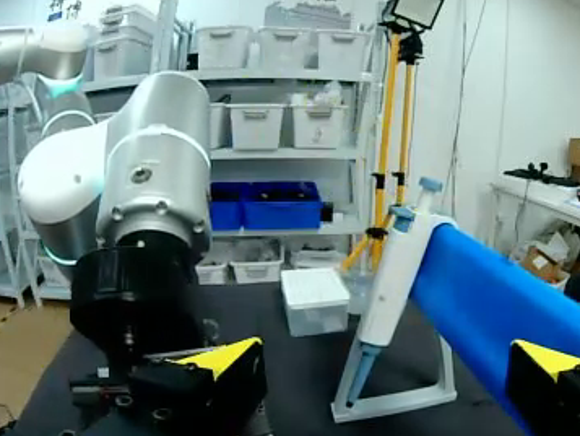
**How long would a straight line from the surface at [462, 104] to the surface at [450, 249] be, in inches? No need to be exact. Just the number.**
99

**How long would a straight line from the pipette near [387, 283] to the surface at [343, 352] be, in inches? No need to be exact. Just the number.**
12

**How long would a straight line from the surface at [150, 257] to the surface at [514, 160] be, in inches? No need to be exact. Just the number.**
118

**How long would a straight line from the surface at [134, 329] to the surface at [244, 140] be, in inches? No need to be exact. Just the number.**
64

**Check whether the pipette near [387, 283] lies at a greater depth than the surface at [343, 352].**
No.

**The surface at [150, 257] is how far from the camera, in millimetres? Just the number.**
163

